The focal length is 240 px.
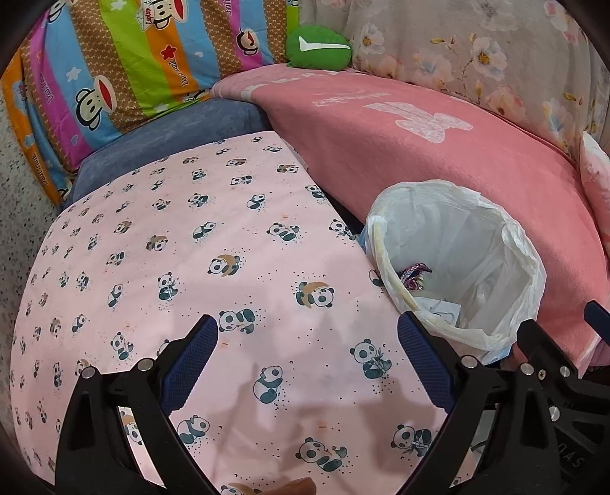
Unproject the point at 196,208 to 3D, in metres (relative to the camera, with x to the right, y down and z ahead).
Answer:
(-0.156, -0.055, 0.308)

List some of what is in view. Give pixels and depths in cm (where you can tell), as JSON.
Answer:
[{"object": "green cushion", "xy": [318, 53], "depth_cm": 89.4}, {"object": "table", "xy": [190, 248], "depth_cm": 25.9}, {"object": "striped monkey-print blanket", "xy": [114, 76]}, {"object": "bin", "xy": [469, 228], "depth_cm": 31.6}]

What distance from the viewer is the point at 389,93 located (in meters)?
0.600

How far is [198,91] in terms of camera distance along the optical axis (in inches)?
32.59

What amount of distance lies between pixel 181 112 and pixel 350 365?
3.514ft

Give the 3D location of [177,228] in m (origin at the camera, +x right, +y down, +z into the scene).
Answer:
(-0.174, -0.026, 0.283)

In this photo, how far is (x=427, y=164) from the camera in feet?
1.138

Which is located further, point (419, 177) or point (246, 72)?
point (246, 72)

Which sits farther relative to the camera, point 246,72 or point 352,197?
point 246,72

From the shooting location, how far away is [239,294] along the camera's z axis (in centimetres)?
21.7

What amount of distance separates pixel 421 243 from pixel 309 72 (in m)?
0.897

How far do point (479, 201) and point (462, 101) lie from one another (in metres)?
0.731

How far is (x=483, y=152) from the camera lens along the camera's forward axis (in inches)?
13.83

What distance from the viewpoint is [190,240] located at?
267mm

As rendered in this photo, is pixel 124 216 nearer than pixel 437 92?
Yes

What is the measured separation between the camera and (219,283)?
8.88 inches

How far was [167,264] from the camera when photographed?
0.243 m

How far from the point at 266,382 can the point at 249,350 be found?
0.107ft
